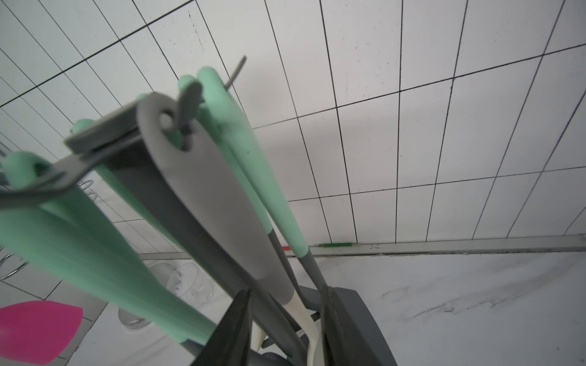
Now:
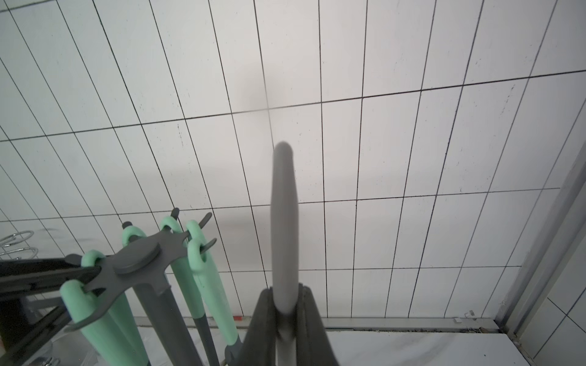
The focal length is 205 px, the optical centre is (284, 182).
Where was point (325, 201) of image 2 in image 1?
[401, 90]
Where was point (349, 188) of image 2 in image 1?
[444, 58]
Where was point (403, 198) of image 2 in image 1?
[542, 56]
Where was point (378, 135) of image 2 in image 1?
out of view
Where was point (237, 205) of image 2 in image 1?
[278, 120]
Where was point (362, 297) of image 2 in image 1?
[443, 217]
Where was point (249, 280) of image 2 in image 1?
[303, 210]
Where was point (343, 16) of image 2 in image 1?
out of view
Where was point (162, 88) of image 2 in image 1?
out of view
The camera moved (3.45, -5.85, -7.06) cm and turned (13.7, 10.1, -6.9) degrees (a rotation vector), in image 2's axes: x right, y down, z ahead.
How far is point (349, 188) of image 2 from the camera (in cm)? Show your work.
Match in image 1: (444, 58)
Lens distortion: small, but non-square pixels can throw off triangulation
Depth ~ 35.5 cm
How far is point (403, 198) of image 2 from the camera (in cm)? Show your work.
Match in image 1: (542, 56)
Lens distortion: small, but non-square pixels can throw off triangulation
Depth ~ 34.7 cm
